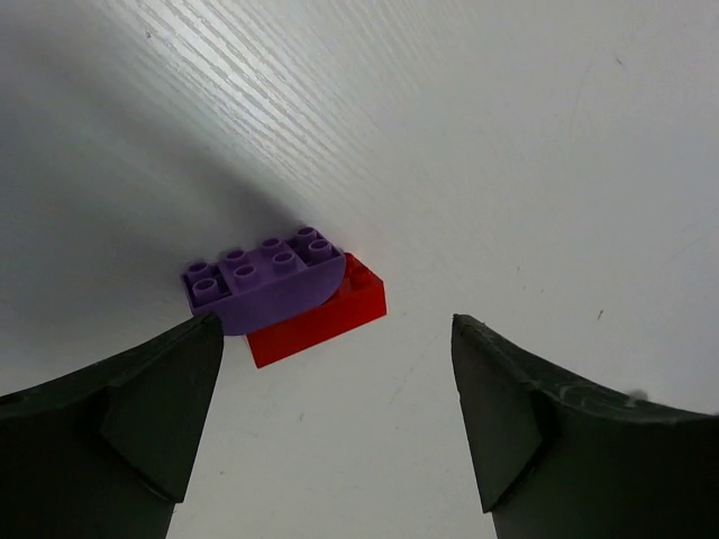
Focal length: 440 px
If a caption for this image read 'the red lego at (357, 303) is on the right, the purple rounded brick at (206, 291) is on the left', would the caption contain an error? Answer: no
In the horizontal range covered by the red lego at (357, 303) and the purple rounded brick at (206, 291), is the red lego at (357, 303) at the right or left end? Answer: right
